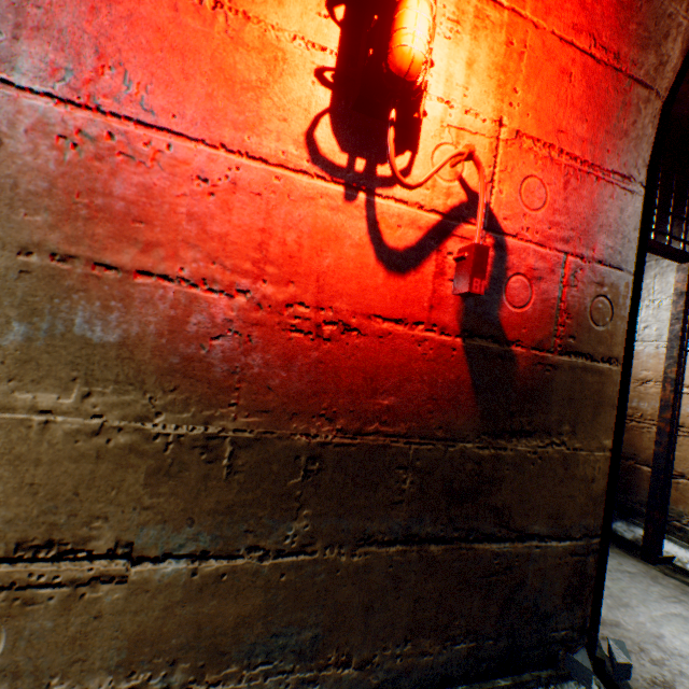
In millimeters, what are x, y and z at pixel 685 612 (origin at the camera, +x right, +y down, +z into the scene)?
(1893, 1486, 1914)

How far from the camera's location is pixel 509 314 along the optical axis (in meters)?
1.11

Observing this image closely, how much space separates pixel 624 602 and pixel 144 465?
2592mm

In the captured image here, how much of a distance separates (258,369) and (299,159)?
0.55 meters

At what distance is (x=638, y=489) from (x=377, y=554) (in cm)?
290

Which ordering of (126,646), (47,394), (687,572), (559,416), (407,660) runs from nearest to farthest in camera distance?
(47,394)
(126,646)
(407,660)
(559,416)
(687,572)

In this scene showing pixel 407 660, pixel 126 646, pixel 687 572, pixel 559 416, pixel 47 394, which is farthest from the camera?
pixel 687 572

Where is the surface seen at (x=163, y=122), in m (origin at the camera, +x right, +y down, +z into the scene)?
(-0.42, -0.51, 0.79)

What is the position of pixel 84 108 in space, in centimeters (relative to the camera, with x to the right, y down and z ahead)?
(-56, -51, 75)

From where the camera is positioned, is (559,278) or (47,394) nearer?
(47,394)

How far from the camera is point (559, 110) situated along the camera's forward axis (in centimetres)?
115

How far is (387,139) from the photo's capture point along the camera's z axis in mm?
882

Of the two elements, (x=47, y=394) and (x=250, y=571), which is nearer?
(x=47, y=394)

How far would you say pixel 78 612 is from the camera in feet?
2.50

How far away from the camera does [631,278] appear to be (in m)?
1.29

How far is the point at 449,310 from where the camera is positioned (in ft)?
3.41

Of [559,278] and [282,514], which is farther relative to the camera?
[559,278]

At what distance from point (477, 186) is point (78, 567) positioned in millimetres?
1428

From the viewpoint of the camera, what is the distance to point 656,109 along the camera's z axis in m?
1.29

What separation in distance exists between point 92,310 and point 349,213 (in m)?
0.66

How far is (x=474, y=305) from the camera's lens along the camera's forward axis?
1.07m

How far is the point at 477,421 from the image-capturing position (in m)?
1.08

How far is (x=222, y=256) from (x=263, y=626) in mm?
945
